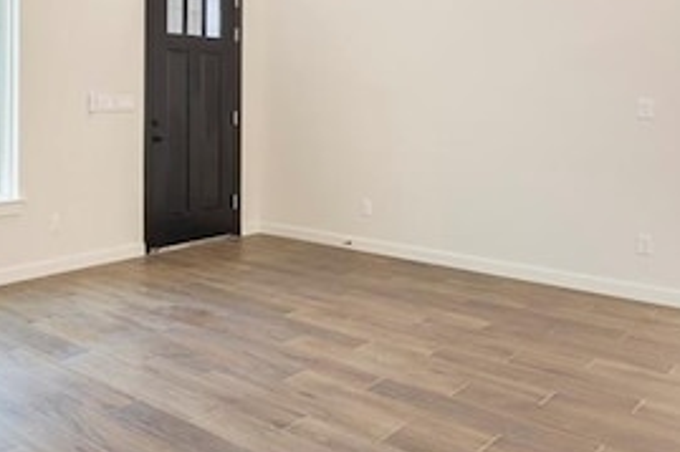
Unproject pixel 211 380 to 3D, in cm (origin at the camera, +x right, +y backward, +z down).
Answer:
(-62, -346, 71)

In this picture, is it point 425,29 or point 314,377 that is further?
point 425,29

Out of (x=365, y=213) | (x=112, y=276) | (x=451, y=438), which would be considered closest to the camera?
(x=451, y=438)

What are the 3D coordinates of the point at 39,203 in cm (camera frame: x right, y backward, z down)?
(-219, -493, -14)

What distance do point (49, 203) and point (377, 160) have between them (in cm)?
279

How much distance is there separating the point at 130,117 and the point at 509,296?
9.96ft

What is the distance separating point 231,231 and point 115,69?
2.02 m

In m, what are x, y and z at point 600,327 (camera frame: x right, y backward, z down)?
(1.42, -4.76, 0.53)

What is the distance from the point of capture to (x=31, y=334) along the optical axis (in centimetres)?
381

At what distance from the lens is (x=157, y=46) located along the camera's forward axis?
5.64 meters

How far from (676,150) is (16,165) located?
172 inches

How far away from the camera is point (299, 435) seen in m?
3.02

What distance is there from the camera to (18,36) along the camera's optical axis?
4.59 metres

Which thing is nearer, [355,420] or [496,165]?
[355,420]

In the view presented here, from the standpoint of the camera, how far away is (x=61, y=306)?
4.33m

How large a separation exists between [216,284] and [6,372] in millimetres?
1976

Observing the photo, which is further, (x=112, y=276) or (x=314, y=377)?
(x=112, y=276)

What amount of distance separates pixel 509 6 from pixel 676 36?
1.08m

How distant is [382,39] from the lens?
20.1ft

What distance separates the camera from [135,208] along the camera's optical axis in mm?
5710

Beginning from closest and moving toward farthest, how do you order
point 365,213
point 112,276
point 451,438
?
point 451,438 < point 112,276 < point 365,213

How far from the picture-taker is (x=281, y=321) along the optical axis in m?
4.40

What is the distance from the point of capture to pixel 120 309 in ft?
14.4
